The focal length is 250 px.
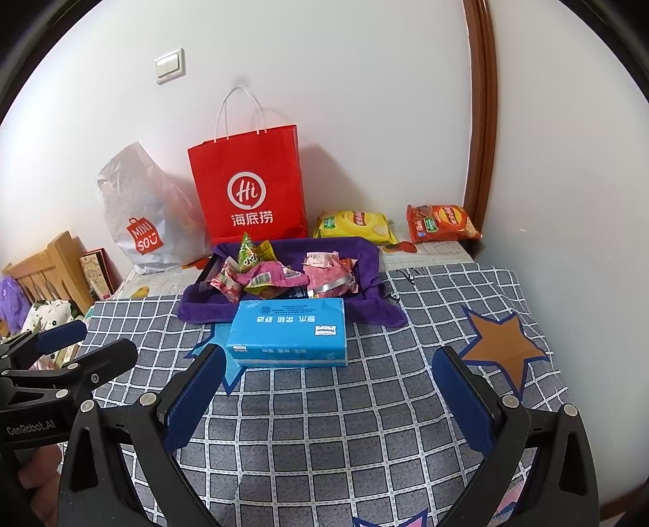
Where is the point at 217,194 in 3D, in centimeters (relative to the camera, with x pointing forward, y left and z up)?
(47.9, 24.1, 17.5)

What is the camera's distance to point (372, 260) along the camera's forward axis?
46.6 centimetres

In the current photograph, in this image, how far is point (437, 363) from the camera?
0.348 feet

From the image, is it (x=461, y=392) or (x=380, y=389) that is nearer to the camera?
(x=461, y=392)

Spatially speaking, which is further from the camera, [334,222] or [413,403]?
[334,222]

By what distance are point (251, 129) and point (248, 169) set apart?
15.6cm

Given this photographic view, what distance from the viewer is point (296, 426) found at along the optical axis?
256 millimetres

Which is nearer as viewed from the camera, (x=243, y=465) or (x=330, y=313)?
(x=243, y=465)

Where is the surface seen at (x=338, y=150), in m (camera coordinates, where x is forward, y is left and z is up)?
(0.560, -0.022, 0.308)

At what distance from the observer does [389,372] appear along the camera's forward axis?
1.032 feet

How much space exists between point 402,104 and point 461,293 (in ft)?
1.520

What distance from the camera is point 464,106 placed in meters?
0.480

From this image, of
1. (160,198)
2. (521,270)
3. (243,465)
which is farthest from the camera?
(521,270)

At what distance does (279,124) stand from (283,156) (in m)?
0.155

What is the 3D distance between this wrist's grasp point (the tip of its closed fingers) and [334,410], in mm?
194

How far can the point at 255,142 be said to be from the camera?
16.34 inches

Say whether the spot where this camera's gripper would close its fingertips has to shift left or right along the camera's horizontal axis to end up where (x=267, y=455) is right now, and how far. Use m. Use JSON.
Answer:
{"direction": "left", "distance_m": 0.071}

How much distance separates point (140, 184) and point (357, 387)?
55.1 centimetres

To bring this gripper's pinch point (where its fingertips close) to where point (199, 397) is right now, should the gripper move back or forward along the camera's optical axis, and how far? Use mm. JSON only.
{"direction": "back", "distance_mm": 49}

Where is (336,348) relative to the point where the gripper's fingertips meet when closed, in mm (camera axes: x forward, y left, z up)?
(165, -8, -51)

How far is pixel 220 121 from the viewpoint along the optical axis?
0.486m

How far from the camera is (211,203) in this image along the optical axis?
1.605 ft

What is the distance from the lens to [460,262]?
51.0cm

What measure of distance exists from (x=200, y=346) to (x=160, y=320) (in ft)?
0.393

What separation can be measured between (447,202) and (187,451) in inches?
31.53

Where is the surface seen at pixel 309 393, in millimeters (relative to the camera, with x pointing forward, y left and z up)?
(297, 25, -151)

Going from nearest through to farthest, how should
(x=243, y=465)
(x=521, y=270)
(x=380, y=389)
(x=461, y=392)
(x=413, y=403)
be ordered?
(x=461, y=392)
(x=243, y=465)
(x=413, y=403)
(x=380, y=389)
(x=521, y=270)
